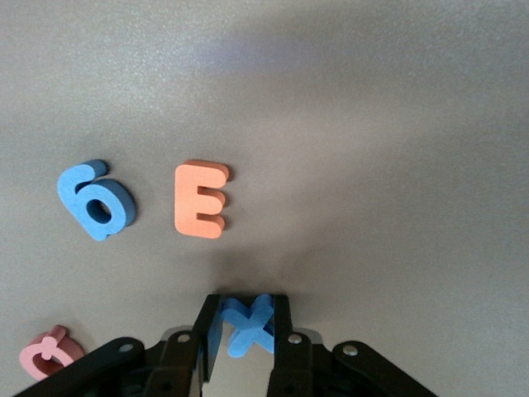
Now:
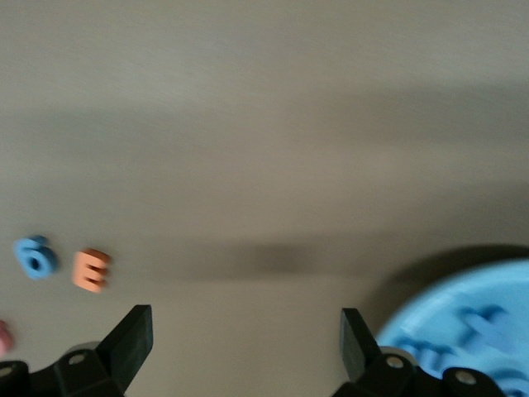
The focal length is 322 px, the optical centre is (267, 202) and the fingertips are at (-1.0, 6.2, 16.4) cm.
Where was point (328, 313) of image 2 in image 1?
out of view
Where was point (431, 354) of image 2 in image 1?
out of view
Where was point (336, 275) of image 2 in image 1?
out of view
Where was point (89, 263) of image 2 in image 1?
[204, 183]
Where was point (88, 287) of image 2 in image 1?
[206, 231]
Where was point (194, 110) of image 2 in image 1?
out of view
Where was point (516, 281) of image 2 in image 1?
out of view
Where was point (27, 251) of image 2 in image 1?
[85, 190]
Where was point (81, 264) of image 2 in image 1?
[187, 189]
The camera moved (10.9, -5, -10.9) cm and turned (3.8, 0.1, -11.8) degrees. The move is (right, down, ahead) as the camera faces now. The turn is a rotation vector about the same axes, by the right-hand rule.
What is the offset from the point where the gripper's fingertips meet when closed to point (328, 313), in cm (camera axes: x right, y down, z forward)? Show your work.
Match in image 1: out of view, so can't triangulate
Depth ≈ 23.3 cm
Right of the camera = (x − centre x) × depth / focal length = (328 − 267) × 23.3 / 322 = 4.4 cm
Down from the camera = (y − centre y) × depth / focal length = (313 − 202) × 23.3 / 322 = 8.0 cm
Offset = (right, down, depth) − fingertips = (4.4, 8.0, 23.3) − (-1.0, 6.2, 16.4) = (5.4, 1.8, 6.9) cm
If I closed now, would that point be between the fingertips? no
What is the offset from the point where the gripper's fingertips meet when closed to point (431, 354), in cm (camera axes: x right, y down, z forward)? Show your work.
Match in image 1: out of view, so can't triangulate
Depth ≈ 21.8 cm
Right of the camera ≈ 11.3 cm
Down from the camera ≈ 10.5 cm
Offset = (right, down, depth) − fingertips = (11.3, 10.5, 21.8) − (-1.0, 6.2, 16.4) = (12.3, 4.3, 5.4) cm
If I closed now, would that point be between the fingertips? no
